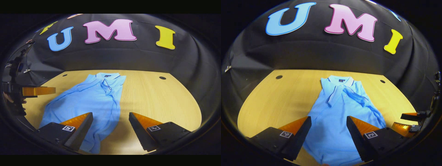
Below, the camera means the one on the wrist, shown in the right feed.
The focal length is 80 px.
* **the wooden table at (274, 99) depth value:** 26 centimeters
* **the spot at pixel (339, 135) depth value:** 18 centimeters
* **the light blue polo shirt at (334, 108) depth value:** 27 centimeters
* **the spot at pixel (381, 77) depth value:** 58 centimeters
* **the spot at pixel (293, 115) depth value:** 22 centimeters
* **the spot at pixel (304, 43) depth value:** 37 centimeters
